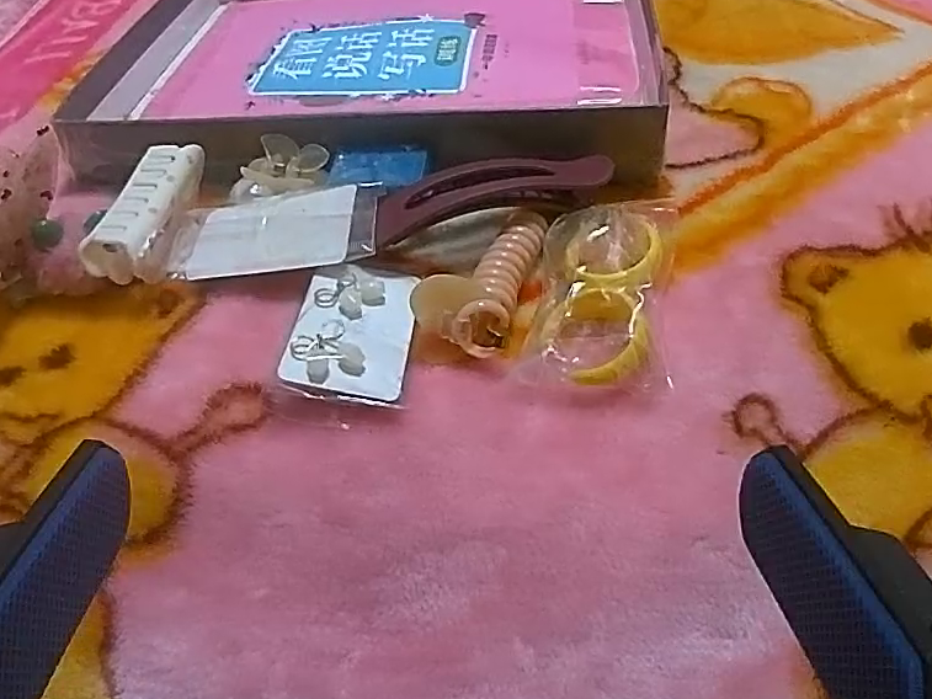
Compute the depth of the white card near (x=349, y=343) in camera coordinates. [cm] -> It's about 25.0 centimeters away.
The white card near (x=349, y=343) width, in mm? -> Maybe 40 millimeters.
